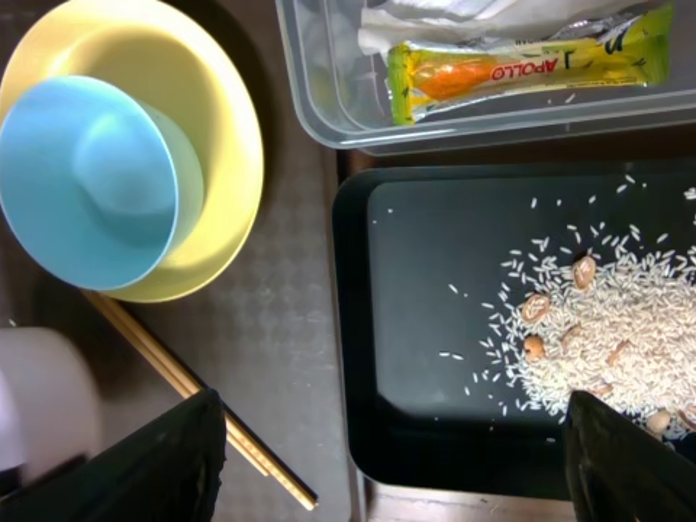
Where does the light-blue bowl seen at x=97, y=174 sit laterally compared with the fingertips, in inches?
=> left by 7.6 inches
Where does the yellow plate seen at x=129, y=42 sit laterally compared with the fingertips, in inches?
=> left by 6.4 inches
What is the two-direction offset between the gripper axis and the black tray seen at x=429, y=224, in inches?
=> right by 0.9 inches / down by 1.0 inches
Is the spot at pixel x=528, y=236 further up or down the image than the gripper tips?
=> up
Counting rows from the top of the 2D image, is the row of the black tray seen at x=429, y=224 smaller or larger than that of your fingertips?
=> smaller
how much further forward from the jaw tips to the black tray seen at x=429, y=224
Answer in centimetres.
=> about 19.3 centimetres
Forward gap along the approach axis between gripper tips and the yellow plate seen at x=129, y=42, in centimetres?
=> about 24.4 centimetres
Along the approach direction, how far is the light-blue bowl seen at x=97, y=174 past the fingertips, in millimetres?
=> about 231 millimetres
